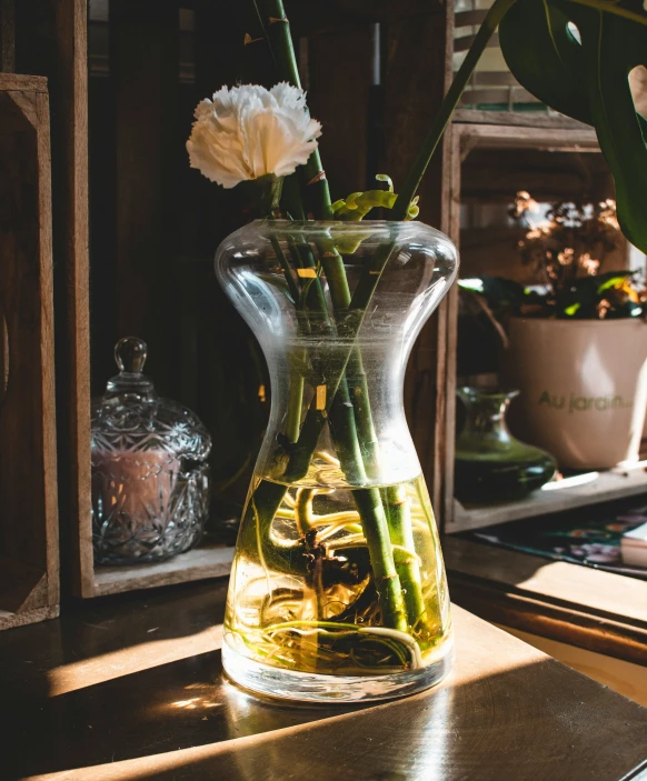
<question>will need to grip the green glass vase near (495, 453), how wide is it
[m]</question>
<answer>0.091 meters.</answer>
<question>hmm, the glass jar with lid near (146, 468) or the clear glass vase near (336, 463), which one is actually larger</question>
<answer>The clear glass vase.</answer>
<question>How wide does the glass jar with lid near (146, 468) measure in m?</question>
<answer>0.074 meters.</answer>
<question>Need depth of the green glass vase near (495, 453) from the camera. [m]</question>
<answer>1.162 meters.</answer>
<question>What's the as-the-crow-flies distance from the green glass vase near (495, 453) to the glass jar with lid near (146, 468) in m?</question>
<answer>0.300 meters.</answer>
